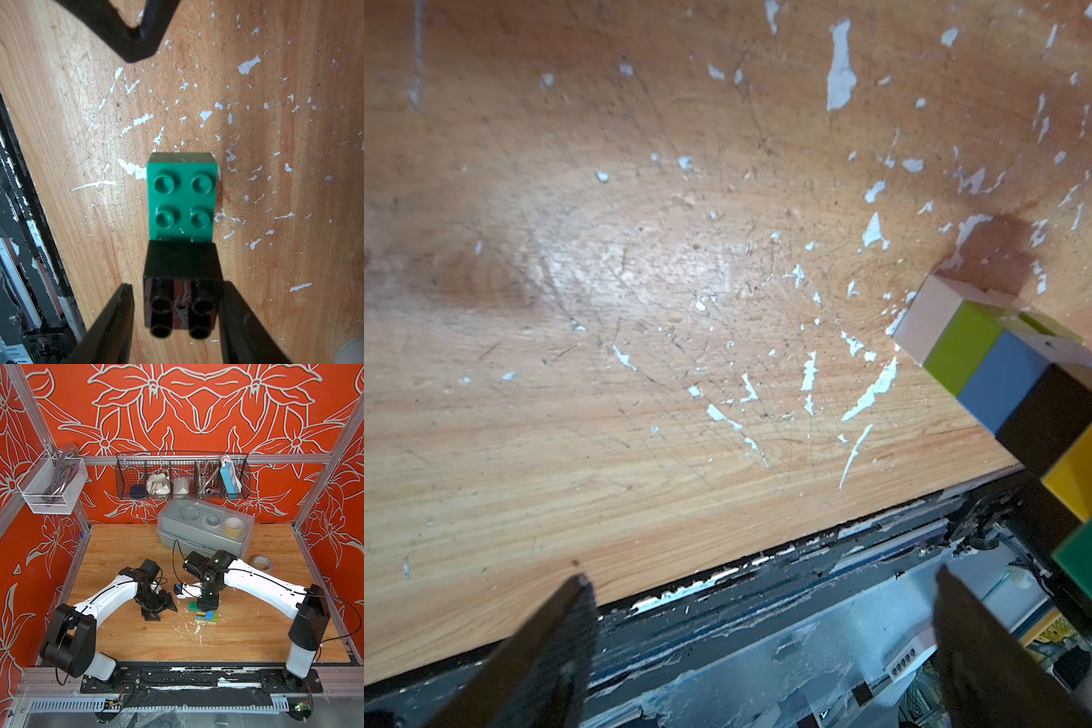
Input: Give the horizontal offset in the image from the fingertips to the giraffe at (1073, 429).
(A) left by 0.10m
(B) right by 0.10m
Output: B
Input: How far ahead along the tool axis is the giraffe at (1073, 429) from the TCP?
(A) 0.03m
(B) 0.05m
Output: B
